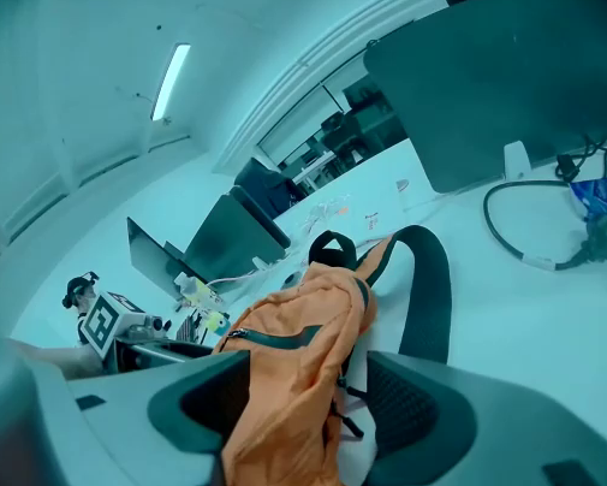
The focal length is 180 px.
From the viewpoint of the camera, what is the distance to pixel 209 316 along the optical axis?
14.60 inches

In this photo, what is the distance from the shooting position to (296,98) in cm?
268.7

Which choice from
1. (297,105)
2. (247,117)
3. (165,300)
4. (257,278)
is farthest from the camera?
(297,105)

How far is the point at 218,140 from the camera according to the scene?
3.23 meters

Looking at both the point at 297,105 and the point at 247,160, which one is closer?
the point at 297,105

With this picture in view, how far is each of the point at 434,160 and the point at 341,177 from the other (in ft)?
2.21

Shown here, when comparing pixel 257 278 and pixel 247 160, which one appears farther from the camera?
pixel 247 160

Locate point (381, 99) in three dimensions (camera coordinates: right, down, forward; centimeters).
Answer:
(47.8, -90.4, 94.2)

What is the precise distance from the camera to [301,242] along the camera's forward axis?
1.761 feet

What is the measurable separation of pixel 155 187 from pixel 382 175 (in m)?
3.46

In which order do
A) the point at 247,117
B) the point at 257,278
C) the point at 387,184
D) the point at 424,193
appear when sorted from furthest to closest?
the point at 247,117 → the point at 257,278 → the point at 387,184 → the point at 424,193

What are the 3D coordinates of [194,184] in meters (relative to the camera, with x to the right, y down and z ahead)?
(-1.990, -1.102, 3.008)

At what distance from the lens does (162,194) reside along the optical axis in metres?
2.58

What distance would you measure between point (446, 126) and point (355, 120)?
1.07 metres

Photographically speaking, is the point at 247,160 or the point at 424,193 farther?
the point at 247,160

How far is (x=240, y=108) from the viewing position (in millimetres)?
2734

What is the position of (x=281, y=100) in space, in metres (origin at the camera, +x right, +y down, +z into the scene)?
(-0.344, -2.320, 2.586)

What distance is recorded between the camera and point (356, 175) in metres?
0.72

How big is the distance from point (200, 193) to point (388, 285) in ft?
11.73

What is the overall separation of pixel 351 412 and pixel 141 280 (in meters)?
2.91

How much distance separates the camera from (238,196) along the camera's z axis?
0.47 meters

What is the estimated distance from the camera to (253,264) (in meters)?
0.60

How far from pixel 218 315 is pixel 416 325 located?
1.263 ft
